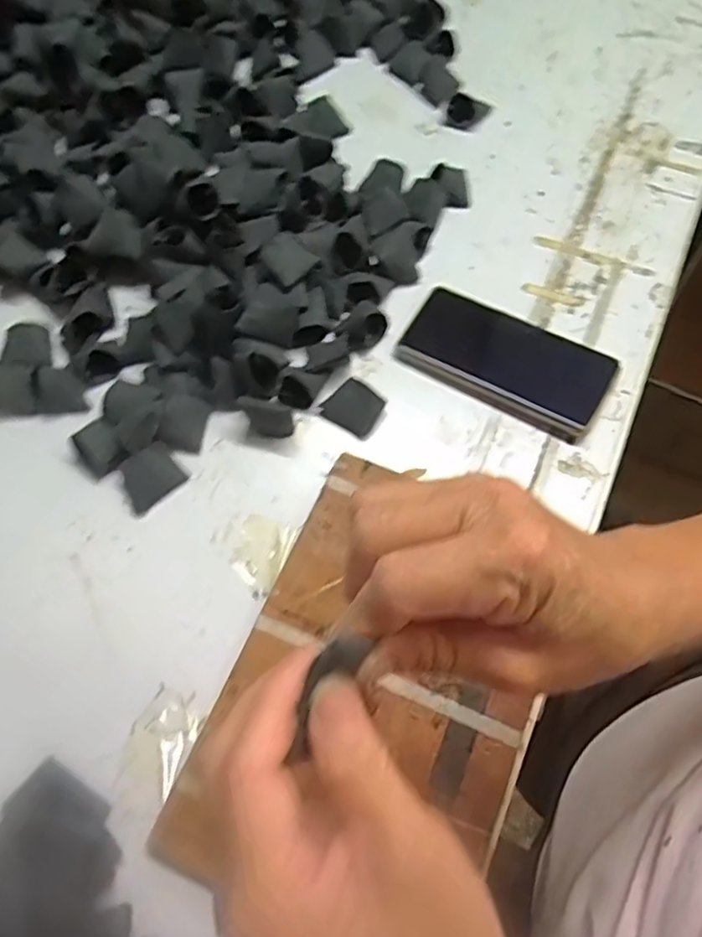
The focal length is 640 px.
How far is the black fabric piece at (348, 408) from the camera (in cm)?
48.6
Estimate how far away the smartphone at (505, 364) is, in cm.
50.6
